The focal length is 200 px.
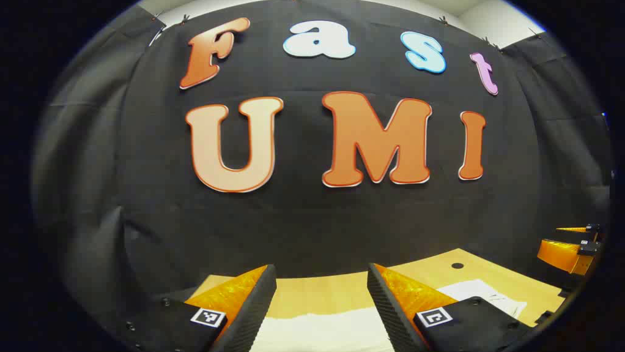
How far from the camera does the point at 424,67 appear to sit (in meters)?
0.50

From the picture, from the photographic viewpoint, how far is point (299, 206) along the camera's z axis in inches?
22.48

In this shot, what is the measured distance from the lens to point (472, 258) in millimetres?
550

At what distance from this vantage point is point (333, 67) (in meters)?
0.51

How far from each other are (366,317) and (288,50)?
0.96 metres

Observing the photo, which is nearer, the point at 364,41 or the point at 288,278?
the point at 364,41

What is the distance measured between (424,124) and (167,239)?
99.1 centimetres

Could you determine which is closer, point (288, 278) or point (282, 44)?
point (282, 44)

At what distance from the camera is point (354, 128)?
51.9 centimetres

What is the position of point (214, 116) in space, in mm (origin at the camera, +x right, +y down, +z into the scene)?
(-302, -210, 527)

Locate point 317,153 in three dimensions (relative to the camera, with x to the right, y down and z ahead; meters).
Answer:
(0.012, -0.071, 0.534)

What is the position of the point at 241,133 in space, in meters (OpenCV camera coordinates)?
(-0.208, -0.142, 0.531)

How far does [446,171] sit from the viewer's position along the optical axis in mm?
538

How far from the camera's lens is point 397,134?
0.52m

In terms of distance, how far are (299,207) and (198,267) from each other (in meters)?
0.53

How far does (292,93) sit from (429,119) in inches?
16.97

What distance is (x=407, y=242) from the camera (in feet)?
1.98

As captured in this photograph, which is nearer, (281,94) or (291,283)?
(281,94)

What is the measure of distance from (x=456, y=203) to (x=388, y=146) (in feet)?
1.23

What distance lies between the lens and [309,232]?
1.935ft

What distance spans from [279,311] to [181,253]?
0.44 m
